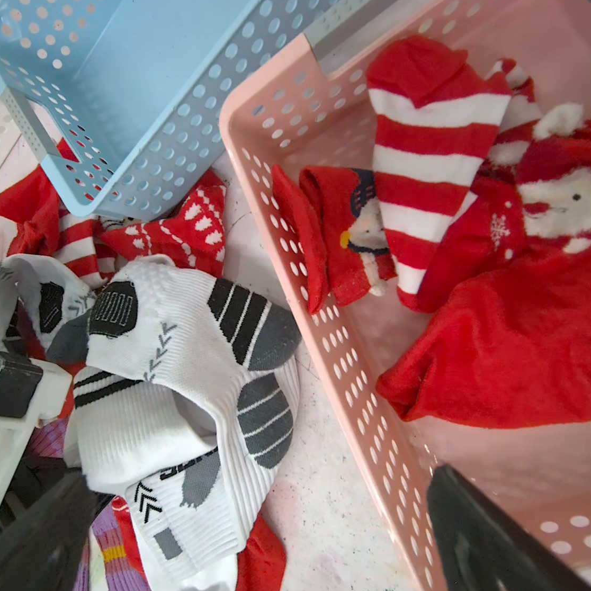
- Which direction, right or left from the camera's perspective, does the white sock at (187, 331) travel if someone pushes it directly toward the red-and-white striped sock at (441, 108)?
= right
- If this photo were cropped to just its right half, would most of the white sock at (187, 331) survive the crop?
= no
